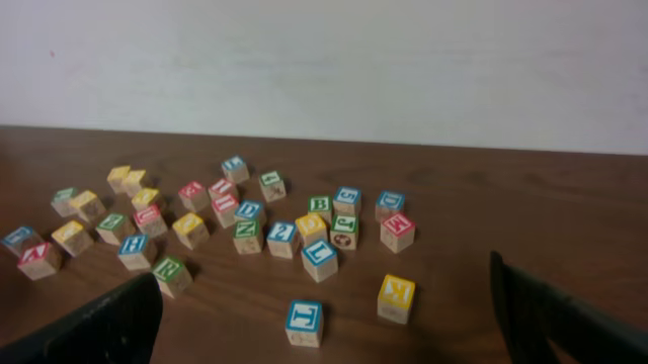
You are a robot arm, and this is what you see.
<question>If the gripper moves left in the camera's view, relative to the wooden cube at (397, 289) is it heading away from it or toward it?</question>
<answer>Away from it</answer>
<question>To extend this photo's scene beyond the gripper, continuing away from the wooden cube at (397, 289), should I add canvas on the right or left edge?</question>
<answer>Left</answer>
